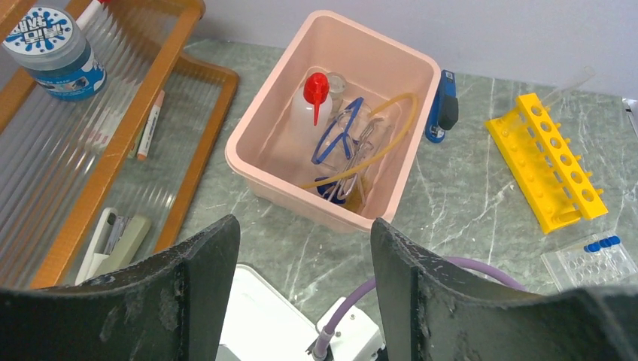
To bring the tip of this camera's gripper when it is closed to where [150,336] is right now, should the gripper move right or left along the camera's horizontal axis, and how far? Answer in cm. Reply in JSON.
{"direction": "left", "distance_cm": 3.0}

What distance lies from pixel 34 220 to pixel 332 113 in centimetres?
41.6

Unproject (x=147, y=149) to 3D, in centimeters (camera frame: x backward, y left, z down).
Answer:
(-48.5, 25.7, -5.0)

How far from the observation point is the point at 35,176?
0.34 m

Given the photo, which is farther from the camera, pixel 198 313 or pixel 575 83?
pixel 575 83

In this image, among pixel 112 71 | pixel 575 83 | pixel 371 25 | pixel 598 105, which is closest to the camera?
pixel 112 71

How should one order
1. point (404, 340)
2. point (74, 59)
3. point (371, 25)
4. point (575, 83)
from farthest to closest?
1. point (371, 25)
2. point (575, 83)
3. point (74, 59)
4. point (404, 340)

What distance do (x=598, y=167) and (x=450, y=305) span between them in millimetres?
808

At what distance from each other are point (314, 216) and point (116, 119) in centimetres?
29.5

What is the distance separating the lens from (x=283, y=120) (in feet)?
1.75

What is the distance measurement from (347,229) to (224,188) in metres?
0.20

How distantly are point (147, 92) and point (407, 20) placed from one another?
0.45 metres

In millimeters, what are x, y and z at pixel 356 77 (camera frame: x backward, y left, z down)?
(-560, -67, -182)

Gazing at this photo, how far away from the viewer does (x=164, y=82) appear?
0.39 meters

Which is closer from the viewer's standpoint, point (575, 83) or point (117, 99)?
point (117, 99)

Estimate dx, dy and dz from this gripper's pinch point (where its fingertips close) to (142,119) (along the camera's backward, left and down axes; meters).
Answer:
(-0.211, 0.190, -0.088)

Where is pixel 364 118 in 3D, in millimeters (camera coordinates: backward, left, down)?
(-589, -84, -116)

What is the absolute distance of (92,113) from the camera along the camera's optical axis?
37.6 cm

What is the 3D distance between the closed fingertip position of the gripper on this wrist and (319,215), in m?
0.30

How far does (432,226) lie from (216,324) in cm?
48.6

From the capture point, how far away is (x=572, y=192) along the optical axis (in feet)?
1.67

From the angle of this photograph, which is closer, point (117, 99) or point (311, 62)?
point (117, 99)

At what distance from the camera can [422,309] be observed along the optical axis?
7.6 centimetres

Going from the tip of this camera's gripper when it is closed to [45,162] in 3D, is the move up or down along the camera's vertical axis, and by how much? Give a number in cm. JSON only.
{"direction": "up", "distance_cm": 3.8}

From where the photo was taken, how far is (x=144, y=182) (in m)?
0.49

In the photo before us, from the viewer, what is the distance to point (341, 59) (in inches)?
21.30

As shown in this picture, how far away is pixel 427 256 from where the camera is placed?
0.317ft
